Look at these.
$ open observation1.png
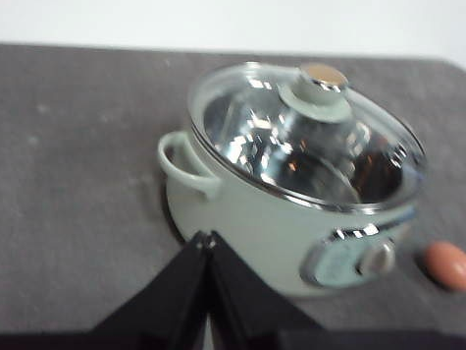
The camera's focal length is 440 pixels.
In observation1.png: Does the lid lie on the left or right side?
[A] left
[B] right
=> B
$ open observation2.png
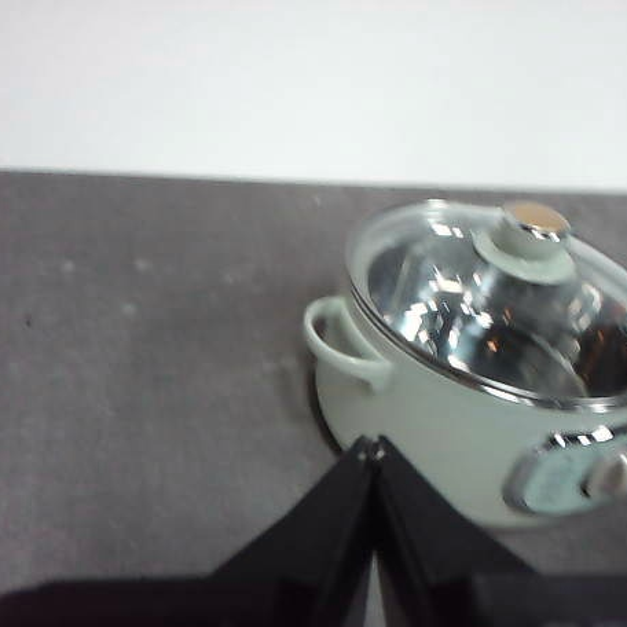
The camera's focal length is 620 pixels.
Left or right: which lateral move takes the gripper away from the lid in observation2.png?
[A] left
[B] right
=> A
